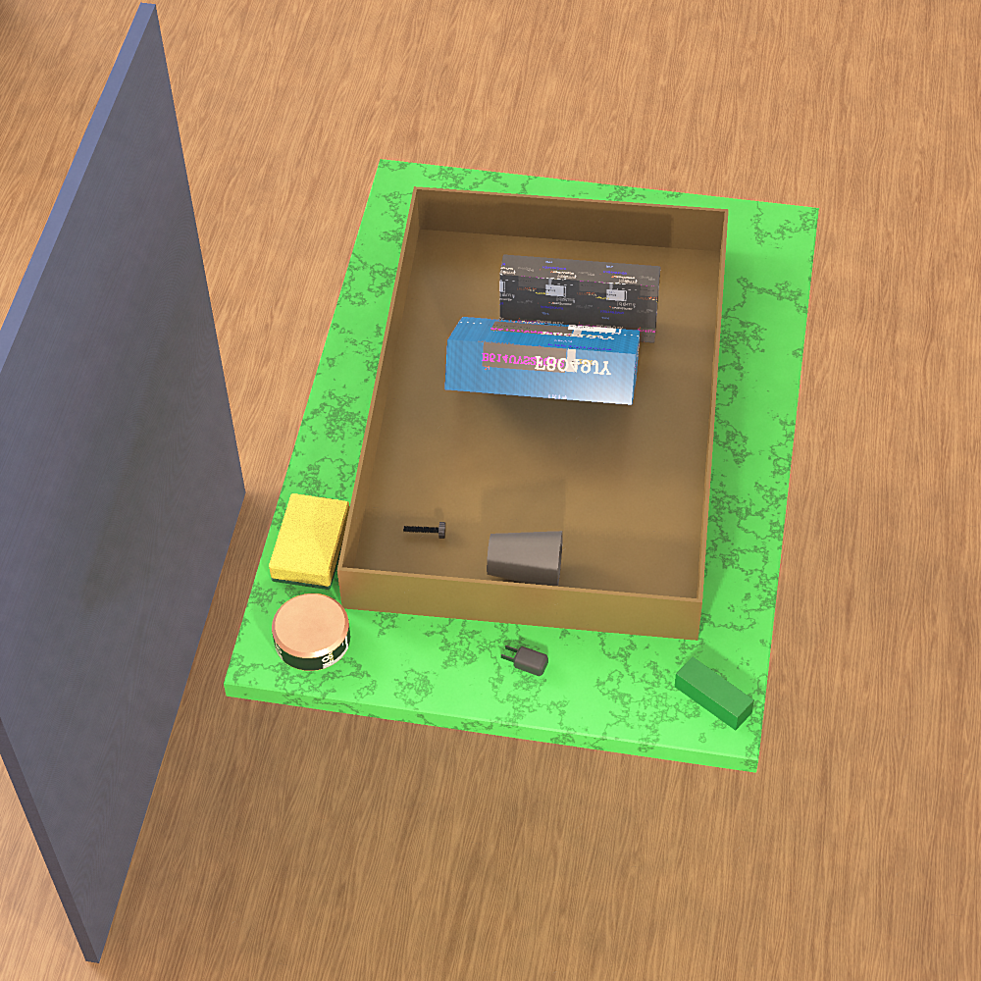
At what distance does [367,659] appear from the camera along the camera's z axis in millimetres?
2247

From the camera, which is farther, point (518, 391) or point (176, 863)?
point (176, 863)

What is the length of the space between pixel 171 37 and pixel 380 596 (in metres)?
2.196

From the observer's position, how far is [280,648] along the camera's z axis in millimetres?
2225

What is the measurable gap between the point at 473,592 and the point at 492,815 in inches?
35.19

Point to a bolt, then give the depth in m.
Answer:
(428, 530), 2.335 m

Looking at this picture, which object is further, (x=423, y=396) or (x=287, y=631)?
(x=423, y=396)

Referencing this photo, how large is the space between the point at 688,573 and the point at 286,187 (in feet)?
5.891

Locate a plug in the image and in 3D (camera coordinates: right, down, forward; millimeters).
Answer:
(528, 660), at (41, 186, 2220)

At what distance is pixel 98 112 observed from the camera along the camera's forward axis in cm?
247.5

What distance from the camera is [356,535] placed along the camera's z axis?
2320 mm

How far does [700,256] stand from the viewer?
8.549 feet

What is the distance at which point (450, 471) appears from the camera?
94.53 inches

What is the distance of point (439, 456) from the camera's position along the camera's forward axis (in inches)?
95.06

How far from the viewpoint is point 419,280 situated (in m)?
2.589

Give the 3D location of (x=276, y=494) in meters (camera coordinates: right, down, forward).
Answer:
(-0.360, 0.007, 3.414)

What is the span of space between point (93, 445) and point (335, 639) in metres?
0.535

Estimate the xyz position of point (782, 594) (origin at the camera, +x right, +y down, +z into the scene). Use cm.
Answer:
(47.0, 16.8, 327.5)

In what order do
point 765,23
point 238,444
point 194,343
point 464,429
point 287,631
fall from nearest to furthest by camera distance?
point 287,631 < point 464,429 < point 194,343 < point 238,444 < point 765,23
